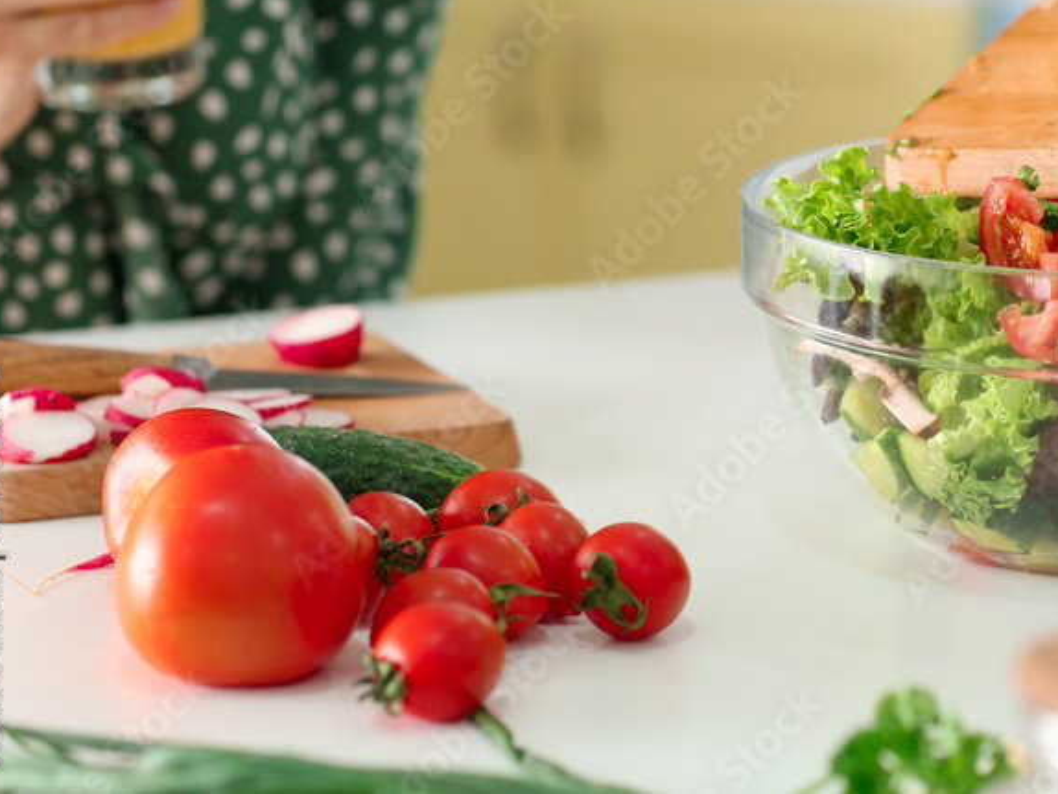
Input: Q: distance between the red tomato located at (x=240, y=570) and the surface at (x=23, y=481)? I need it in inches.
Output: about 7.3 inches
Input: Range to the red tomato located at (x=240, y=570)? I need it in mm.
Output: about 751 millimetres
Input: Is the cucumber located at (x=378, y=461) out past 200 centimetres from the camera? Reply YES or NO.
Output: NO
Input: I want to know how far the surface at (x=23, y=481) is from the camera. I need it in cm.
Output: about 89.8 centimetres
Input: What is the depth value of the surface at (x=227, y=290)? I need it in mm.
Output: about 1435 millimetres
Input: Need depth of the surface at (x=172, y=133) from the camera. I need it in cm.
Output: about 134.8 centimetres
